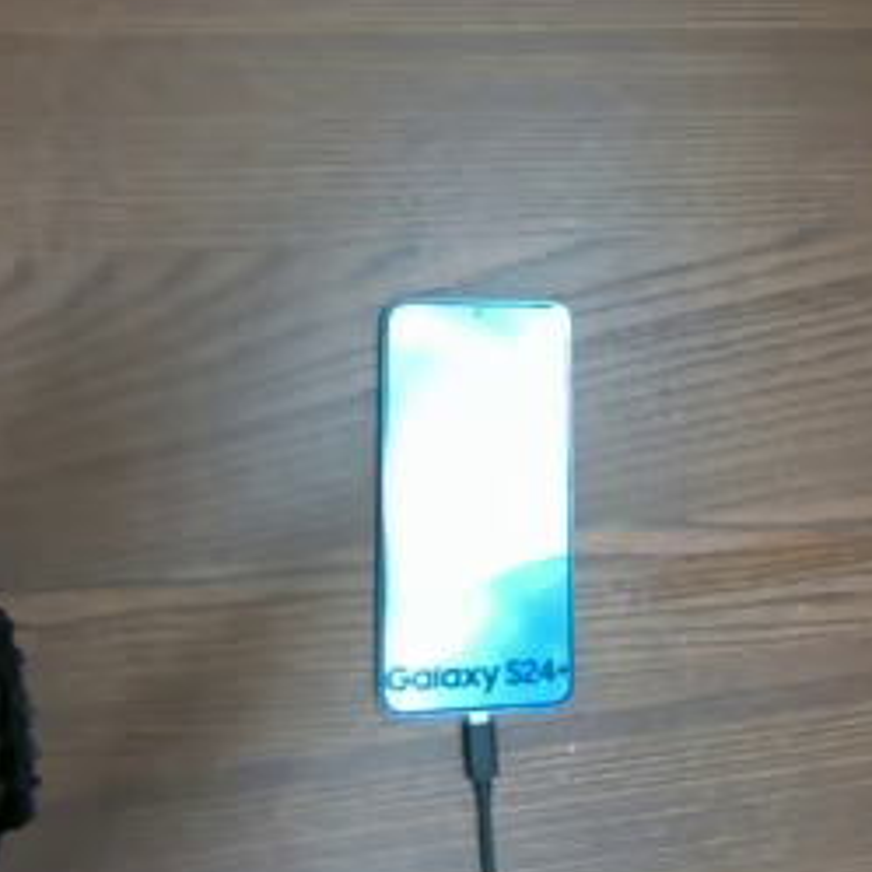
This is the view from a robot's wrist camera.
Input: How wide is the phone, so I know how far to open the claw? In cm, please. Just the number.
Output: 7.4
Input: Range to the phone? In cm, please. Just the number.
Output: 45.7
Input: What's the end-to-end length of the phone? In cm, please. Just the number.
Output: 15.6
